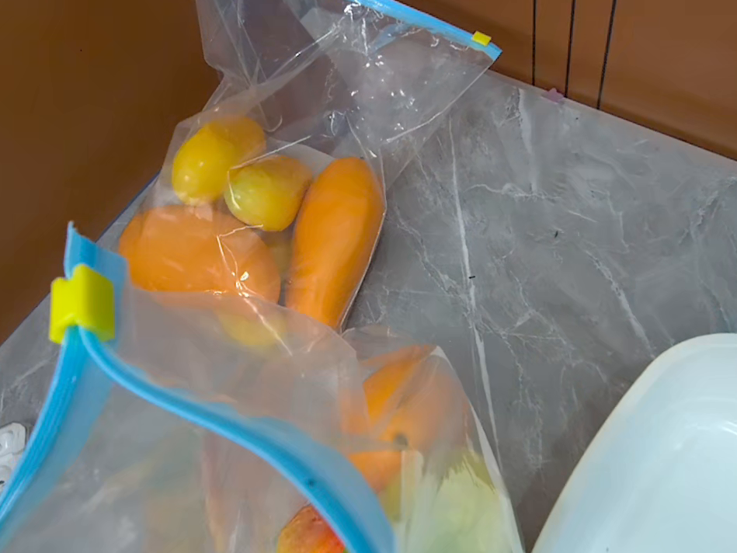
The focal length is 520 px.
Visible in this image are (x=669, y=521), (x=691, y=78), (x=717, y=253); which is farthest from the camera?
(x=691, y=78)

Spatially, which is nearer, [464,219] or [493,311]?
[493,311]

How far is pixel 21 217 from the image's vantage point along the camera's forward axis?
0.571 metres

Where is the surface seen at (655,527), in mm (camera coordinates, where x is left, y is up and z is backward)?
(-193, -157, -335)

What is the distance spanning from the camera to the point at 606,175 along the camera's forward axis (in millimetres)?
464

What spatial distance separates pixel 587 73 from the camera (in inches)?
19.91

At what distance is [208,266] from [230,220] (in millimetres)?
38

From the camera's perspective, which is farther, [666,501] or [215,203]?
[215,203]

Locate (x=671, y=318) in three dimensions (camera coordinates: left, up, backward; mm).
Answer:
(-237, -31, -395)

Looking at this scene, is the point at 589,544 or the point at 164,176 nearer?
the point at 589,544

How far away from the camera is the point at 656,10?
1.361ft

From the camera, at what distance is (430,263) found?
1.547ft

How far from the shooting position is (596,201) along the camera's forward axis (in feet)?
1.496

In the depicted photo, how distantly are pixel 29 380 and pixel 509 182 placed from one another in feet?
1.667

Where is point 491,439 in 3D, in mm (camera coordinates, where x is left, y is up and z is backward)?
(-94, -117, -391)

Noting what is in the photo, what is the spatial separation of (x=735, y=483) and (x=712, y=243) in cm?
17.8

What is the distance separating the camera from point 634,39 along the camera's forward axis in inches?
17.56

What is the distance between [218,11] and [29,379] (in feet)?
1.258

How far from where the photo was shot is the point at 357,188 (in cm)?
43.6

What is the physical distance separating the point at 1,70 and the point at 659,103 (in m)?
0.610

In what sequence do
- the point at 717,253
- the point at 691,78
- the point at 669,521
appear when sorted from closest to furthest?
the point at 669,521 → the point at 717,253 → the point at 691,78

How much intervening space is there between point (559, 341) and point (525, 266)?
70mm

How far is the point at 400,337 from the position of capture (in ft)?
1.449
